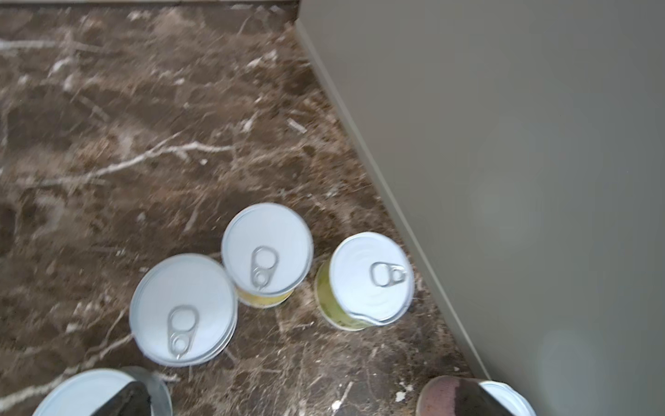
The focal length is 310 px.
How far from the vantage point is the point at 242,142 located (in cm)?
35.3

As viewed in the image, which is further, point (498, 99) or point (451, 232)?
point (451, 232)

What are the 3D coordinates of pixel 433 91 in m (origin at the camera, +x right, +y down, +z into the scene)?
(0.080, -0.087, 0.264)

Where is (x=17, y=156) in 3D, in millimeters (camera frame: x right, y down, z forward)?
(-309, -48, 278)

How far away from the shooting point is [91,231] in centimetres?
27.2

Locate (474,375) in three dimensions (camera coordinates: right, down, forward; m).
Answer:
(0.141, 0.158, 0.322)

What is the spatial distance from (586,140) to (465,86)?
82mm

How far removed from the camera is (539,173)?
211mm

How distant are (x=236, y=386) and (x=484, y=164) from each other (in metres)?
0.263

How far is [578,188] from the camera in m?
0.195

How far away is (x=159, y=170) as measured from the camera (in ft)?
1.027

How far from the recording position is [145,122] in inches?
12.94

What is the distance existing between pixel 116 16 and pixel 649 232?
1.721ft

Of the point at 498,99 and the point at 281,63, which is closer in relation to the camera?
the point at 498,99

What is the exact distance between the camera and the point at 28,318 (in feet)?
0.766

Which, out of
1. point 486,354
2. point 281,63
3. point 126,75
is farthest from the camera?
point 281,63

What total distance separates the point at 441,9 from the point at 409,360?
0.284 m

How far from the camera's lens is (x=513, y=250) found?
0.799 ft

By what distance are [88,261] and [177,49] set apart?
256mm

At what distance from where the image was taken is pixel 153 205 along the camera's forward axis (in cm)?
29.8

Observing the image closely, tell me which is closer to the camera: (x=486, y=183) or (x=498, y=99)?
(x=498, y=99)

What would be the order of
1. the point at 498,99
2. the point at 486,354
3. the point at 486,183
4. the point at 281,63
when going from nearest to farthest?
the point at 498,99
the point at 486,183
the point at 486,354
the point at 281,63

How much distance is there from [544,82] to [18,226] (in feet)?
1.378
